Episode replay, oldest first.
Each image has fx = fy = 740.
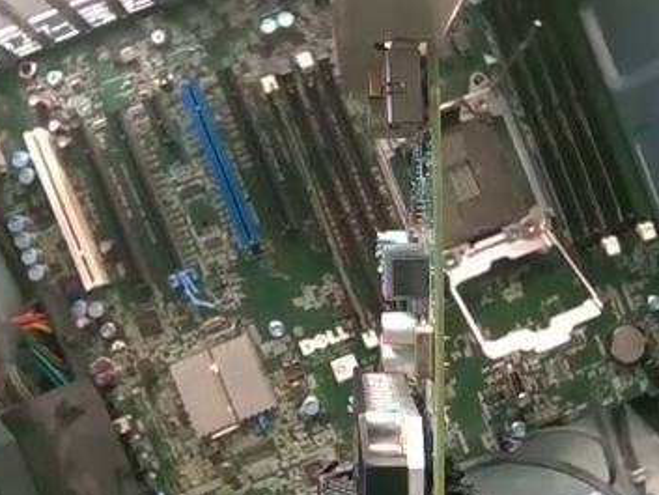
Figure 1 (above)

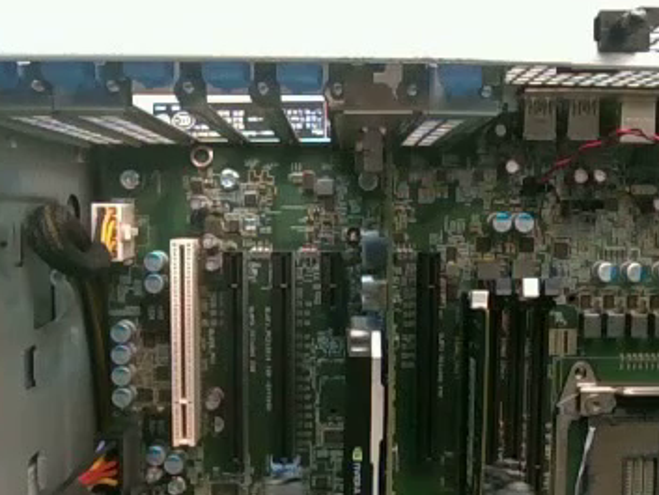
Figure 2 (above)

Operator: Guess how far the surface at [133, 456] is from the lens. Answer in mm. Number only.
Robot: 304
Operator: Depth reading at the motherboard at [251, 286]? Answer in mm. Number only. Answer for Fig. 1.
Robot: 391
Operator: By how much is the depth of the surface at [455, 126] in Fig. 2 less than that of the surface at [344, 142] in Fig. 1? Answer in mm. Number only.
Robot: 158
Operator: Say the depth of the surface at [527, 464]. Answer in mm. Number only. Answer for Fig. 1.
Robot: 371
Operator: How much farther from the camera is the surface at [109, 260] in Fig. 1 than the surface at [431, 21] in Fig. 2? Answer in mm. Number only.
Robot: 228
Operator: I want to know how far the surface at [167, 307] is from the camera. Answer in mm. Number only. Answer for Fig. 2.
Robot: 314
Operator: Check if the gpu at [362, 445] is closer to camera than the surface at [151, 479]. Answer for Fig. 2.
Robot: yes
